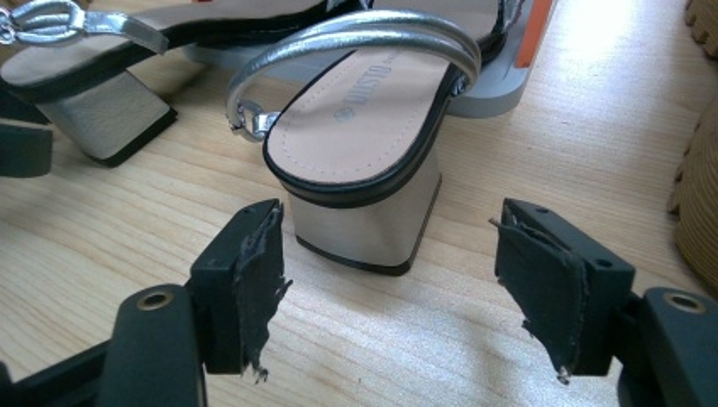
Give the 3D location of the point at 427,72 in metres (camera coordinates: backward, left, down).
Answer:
(-0.130, -0.025, -0.046)

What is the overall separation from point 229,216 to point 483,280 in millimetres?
113

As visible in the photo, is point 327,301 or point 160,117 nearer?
point 327,301

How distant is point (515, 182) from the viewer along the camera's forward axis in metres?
0.159

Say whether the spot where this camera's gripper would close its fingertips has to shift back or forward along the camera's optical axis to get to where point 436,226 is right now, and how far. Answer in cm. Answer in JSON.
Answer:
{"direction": "forward", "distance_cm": 3.9}

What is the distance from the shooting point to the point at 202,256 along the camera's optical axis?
0.069m

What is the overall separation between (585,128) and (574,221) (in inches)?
2.19

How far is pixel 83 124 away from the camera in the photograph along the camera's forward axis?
18.3 cm

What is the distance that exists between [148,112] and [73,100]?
0.036 meters

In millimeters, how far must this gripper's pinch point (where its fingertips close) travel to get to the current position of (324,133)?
34

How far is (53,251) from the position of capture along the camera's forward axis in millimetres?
171

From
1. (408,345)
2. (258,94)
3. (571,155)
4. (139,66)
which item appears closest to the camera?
(408,345)

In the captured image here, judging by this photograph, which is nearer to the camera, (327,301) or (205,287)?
(205,287)

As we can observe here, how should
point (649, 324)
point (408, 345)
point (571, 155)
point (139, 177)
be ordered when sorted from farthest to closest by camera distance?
1. point (139, 177)
2. point (571, 155)
3. point (408, 345)
4. point (649, 324)

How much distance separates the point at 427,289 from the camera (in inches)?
5.33

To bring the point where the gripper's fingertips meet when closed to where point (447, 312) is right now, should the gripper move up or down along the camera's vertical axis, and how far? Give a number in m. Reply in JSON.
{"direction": "down", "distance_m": 0.032}

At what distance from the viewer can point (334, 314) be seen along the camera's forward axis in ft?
0.441

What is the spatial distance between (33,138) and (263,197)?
4.07 inches

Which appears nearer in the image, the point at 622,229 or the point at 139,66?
the point at 622,229

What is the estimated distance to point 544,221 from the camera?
83mm

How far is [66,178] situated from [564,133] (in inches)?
10.22

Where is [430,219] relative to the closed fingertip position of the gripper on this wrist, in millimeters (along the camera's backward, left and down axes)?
(-41, -21, 0)

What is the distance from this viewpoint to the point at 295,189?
4.17 inches

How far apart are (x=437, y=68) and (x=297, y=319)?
4.09 inches

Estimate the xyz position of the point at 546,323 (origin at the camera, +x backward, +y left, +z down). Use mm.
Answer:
(-78, -40, 25)

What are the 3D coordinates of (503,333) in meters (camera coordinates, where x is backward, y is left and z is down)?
(-0.122, -0.049, 0.044)

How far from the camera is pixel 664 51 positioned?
197 millimetres
